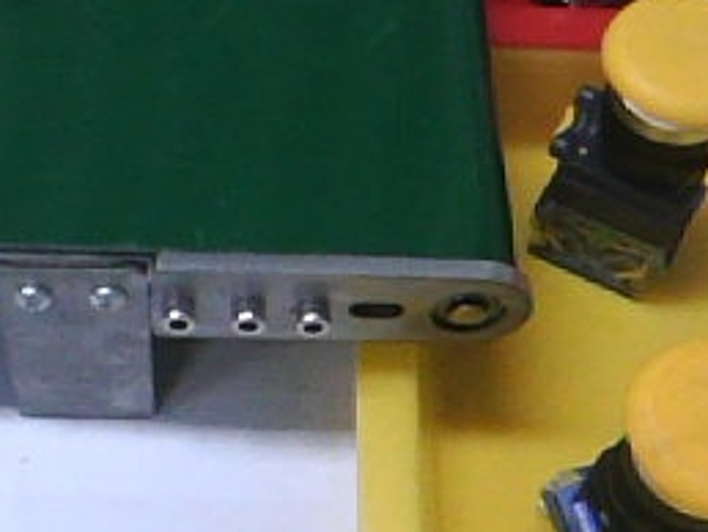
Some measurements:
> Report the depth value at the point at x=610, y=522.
29.2 cm or so.
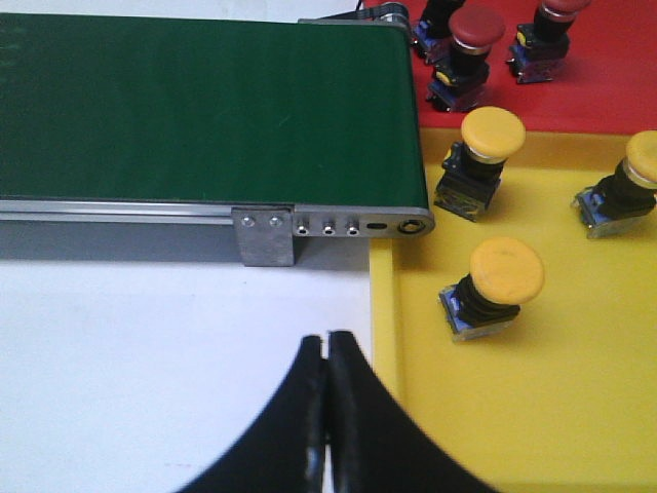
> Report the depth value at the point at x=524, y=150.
37.3 cm or so.
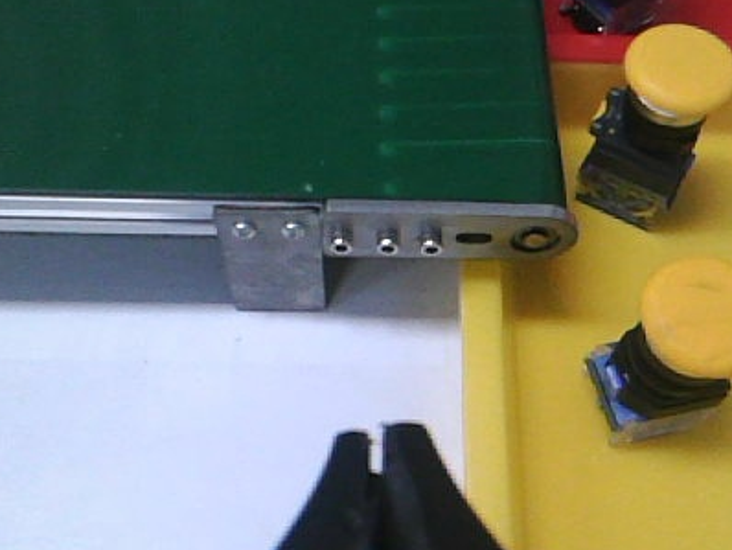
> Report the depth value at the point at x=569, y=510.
30.5 cm or so.
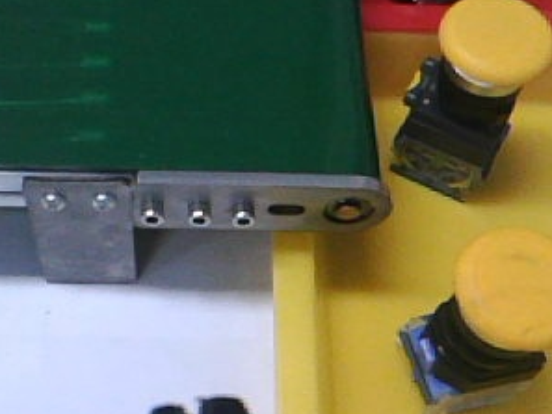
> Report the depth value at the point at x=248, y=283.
34.0 cm or so.
